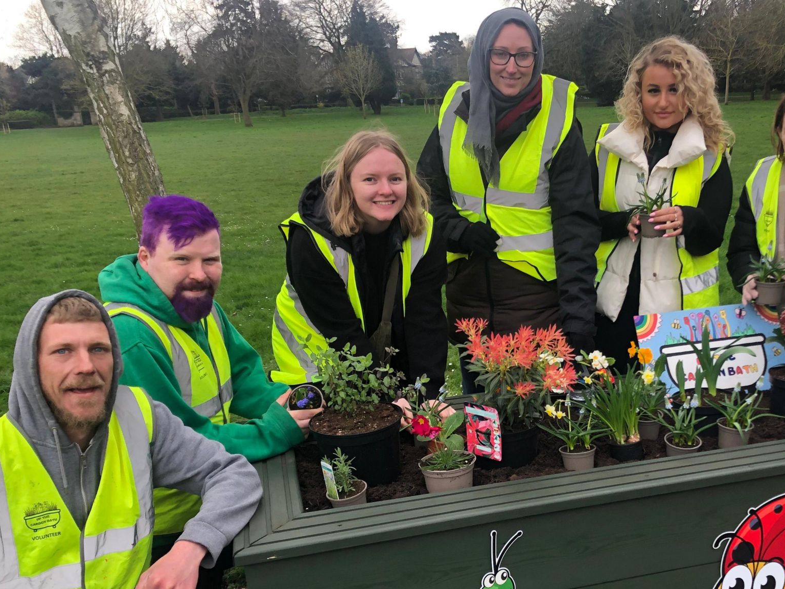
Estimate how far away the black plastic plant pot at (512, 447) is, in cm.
225.6
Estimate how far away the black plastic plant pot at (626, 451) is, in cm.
228.3
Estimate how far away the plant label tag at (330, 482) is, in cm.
201.0
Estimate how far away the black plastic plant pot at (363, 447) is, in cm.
215.2
